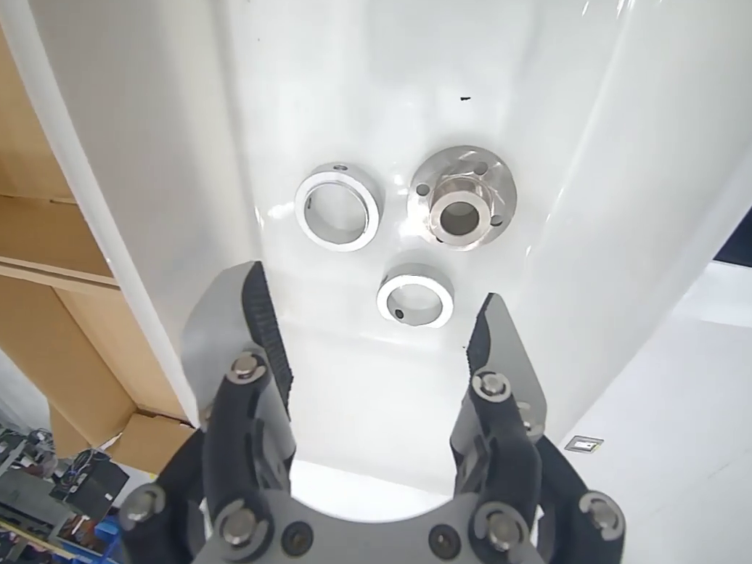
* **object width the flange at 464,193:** 5.5cm.
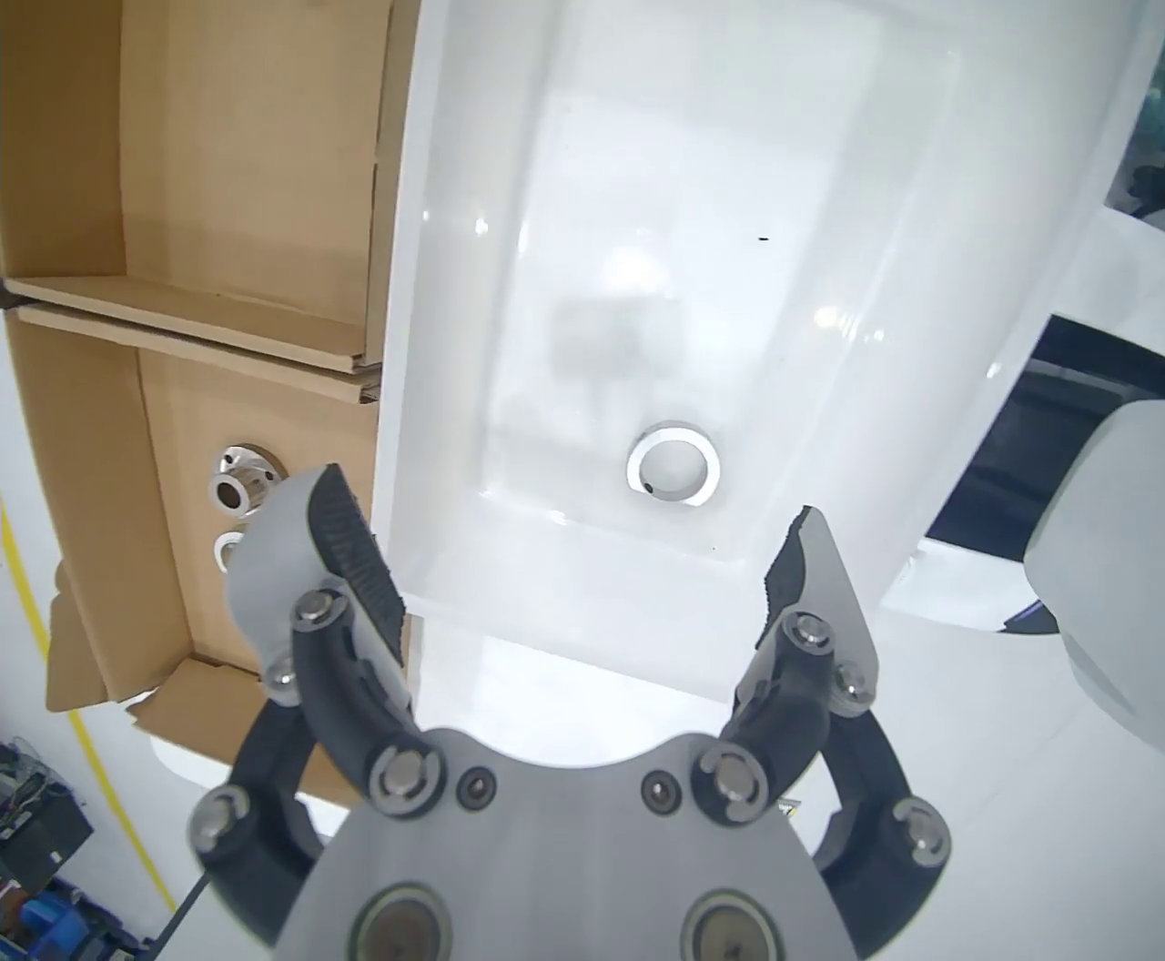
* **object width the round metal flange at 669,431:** 4.8cm.
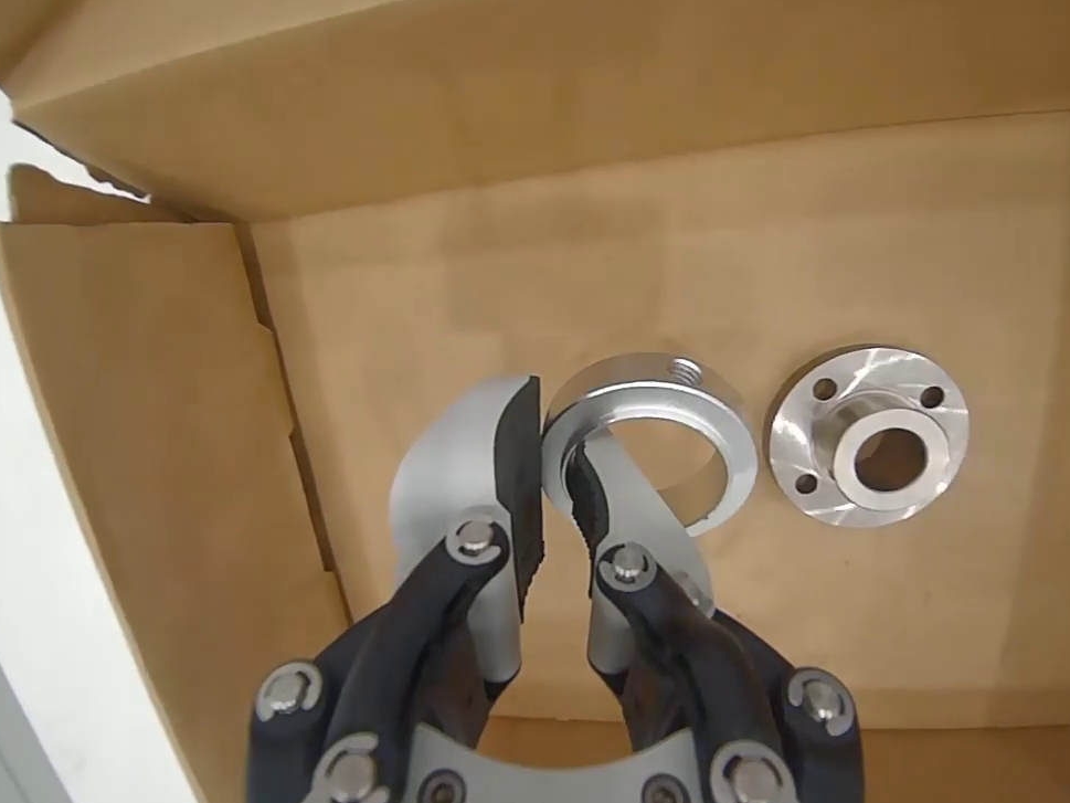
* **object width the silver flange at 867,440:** 5.7cm.
